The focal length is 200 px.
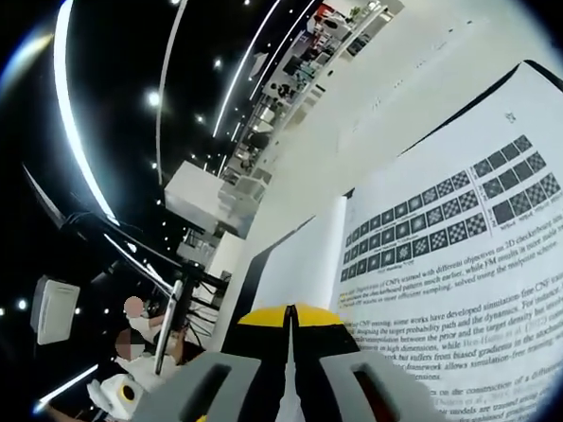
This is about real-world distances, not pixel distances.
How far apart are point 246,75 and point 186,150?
2.505 meters

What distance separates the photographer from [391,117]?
15.8cm

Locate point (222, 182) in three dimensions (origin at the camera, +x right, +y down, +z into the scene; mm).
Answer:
(-1370, -681, 4514)

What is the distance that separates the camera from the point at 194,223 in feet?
14.858

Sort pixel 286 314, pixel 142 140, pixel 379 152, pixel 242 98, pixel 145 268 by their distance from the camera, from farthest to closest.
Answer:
pixel 242 98
pixel 142 140
pixel 145 268
pixel 379 152
pixel 286 314

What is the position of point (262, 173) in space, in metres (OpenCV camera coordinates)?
(-0.299, -0.592, 3.121)

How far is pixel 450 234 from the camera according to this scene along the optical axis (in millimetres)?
58

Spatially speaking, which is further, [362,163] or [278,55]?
[278,55]

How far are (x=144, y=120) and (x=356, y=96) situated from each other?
3.500 m

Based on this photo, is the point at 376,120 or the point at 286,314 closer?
the point at 286,314

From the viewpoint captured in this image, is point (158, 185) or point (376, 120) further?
point (158, 185)

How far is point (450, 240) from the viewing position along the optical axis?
0.057 m

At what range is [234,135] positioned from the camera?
15.727 ft

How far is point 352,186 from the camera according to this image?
0.172 metres

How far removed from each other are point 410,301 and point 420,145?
89mm

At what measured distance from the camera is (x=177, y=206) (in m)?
4.290

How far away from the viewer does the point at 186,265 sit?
0.562 metres

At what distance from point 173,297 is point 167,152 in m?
4.190

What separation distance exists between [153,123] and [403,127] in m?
3.763

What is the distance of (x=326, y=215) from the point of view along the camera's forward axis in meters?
0.173

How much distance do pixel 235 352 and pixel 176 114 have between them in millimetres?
4233

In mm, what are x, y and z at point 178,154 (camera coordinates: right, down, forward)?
(-2383, -1318, 4068)

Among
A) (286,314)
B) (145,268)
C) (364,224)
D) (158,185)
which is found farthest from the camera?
(158,185)
